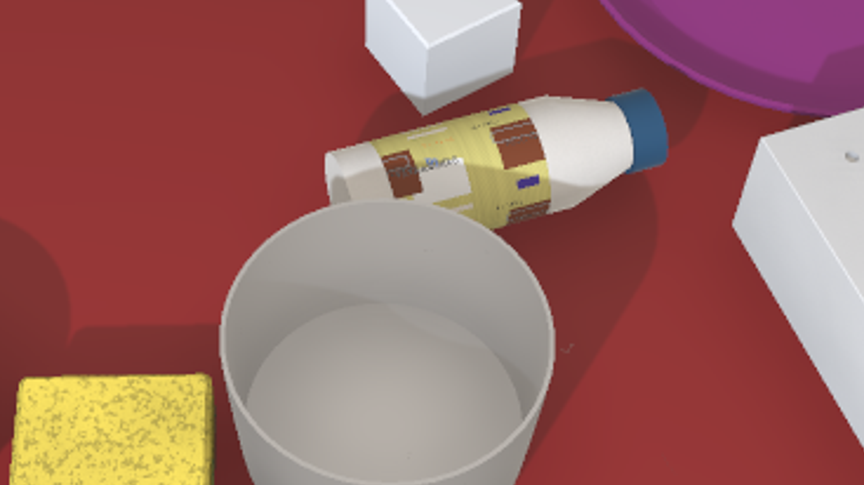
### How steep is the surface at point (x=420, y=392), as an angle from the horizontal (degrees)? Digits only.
0

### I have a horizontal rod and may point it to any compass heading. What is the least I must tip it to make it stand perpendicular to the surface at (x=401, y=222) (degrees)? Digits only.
3

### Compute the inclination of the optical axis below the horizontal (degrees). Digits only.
56

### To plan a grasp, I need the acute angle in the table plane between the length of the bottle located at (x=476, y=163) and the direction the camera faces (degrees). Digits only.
66

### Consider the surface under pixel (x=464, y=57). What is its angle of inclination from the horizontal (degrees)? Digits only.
90

